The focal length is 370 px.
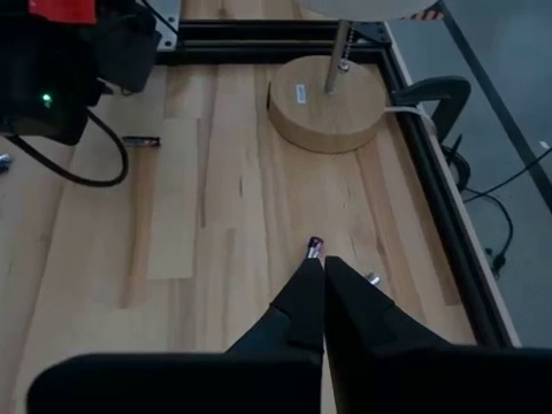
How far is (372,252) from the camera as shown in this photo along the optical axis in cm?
37.3

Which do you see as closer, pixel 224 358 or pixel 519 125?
pixel 224 358

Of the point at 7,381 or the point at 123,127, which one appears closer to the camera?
the point at 7,381

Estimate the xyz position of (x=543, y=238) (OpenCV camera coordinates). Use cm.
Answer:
(98.3, 11.7, 136.8)

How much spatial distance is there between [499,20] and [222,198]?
249.1 cm

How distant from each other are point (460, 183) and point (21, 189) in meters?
1.463

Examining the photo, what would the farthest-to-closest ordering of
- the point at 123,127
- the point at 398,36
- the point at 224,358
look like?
the point at 398,36 > the point at 123,127 > the point at 224,358

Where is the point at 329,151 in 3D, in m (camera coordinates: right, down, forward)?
(0.061, -0.064, 0.433)

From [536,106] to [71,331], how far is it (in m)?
2.112

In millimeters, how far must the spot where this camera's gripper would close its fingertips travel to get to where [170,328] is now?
250

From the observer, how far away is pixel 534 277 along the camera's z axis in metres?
1.281

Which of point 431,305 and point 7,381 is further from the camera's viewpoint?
point 431,305

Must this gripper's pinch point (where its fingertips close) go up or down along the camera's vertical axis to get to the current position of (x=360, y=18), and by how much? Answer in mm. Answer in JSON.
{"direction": "up", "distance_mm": 166}

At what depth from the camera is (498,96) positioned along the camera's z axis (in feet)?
5.900

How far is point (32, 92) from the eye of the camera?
0.836 feet

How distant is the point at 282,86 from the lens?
0.448 meters

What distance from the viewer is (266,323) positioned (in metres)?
0.068

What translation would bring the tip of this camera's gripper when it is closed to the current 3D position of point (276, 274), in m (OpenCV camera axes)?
(-0.010, 0.044, 0.245)

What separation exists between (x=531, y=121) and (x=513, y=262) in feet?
2.612

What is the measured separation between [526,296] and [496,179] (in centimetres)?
48.9

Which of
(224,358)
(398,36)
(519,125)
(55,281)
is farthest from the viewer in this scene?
(398,36)

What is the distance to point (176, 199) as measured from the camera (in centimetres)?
39.2

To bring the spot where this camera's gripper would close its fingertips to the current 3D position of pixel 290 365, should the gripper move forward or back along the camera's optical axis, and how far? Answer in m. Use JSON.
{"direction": "back", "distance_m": 0.073}

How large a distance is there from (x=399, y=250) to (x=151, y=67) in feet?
0.967

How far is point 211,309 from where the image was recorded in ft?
1.089

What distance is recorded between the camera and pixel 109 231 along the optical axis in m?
0.367

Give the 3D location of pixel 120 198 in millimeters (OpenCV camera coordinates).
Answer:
(-161, -9, 388)
